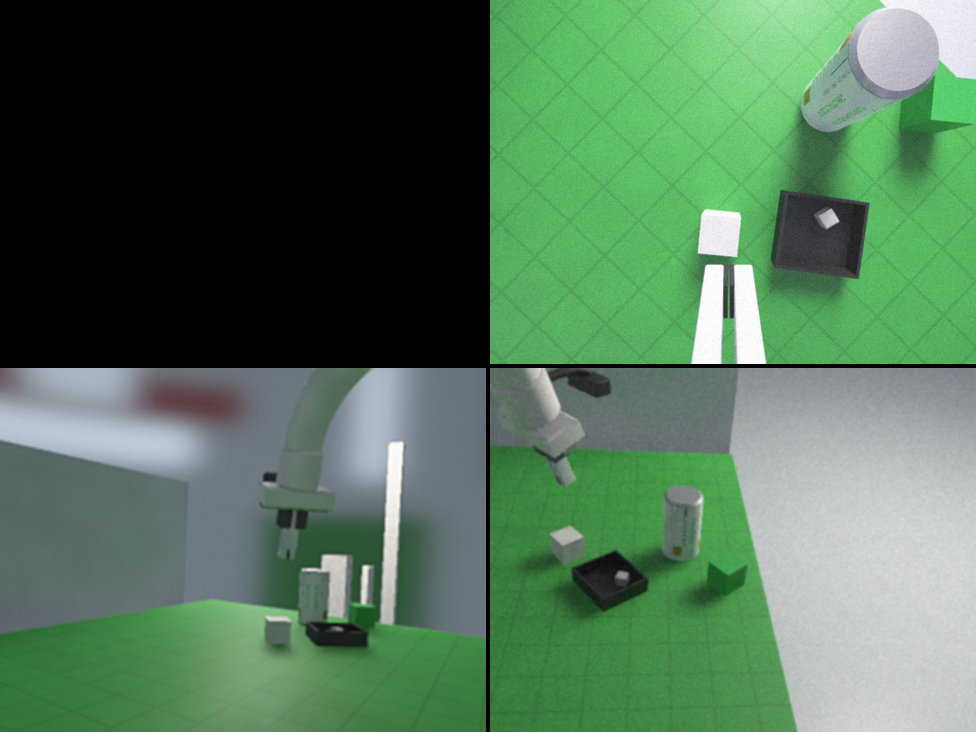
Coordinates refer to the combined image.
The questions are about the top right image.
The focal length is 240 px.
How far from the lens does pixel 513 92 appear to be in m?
0.282

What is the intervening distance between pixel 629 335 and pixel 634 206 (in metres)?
0.156

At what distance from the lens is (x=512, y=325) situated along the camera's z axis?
11.11 inches

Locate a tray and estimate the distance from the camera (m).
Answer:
(816, 241), 0.285 m

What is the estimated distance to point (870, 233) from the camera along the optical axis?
0.948ft

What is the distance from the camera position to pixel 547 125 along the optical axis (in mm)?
282

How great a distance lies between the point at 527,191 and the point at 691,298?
0.768 ft

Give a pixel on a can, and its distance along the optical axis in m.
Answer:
(872, 69), 0.165 m

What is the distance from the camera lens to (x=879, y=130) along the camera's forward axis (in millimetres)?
289

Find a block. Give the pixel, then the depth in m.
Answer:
(826,217), 0.267 m

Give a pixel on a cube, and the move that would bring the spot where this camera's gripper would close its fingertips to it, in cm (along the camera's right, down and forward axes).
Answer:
(719, 233), offset (-1.1, -0.2, 11.2)

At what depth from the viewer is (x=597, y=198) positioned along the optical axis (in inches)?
11.16

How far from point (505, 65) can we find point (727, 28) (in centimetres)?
26.8

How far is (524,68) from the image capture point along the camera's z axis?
0.282 m

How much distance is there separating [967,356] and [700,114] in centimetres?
44.1

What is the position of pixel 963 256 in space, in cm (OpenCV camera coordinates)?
(28.3, 9.1, 29.1)

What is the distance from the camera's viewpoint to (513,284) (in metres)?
0.282

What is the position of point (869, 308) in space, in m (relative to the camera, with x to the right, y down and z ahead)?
(0.166, 0.155, 0.289)
